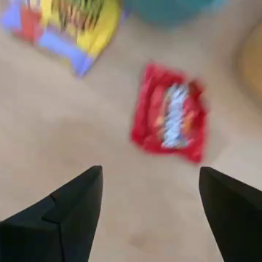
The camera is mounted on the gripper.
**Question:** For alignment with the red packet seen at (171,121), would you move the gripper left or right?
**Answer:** For the red packet seen at (171,121), it's right.

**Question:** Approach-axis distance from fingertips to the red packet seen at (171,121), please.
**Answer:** 0.105 m or so.

